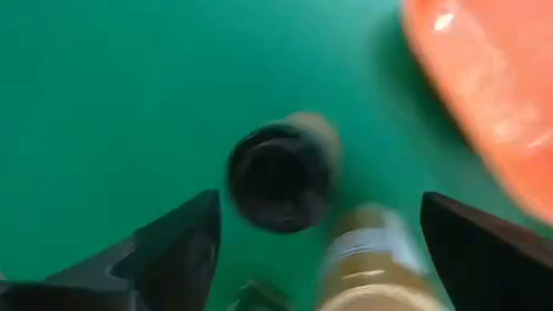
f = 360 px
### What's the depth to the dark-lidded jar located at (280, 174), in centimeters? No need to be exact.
Approximately 14 cm.

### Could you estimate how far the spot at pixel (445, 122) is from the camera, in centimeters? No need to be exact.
The depth is 22 cm.

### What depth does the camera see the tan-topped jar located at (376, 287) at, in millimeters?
Its depth is about 137 mm.

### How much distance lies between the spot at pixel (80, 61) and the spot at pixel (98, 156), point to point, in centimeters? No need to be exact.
Close to 7 cm.

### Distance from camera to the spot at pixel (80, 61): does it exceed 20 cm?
Yes

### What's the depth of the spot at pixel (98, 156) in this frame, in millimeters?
Looks like 276 mm.

